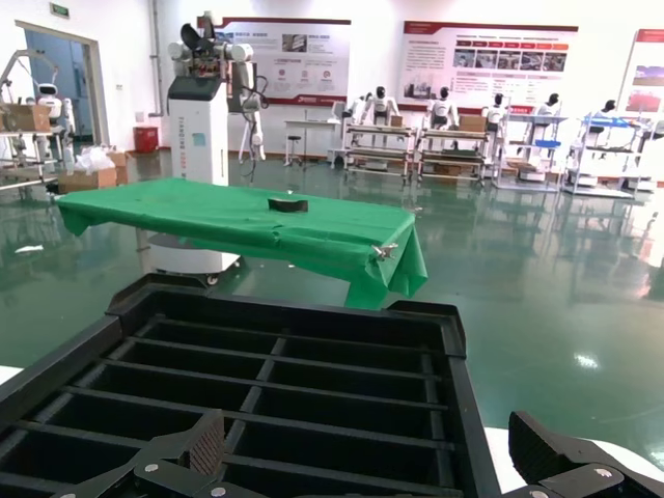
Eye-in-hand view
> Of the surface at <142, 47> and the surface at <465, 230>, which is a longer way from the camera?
surface at <142, 47>
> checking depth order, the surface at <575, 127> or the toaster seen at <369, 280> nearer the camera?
can't see any toaster
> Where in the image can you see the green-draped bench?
<249, 223>
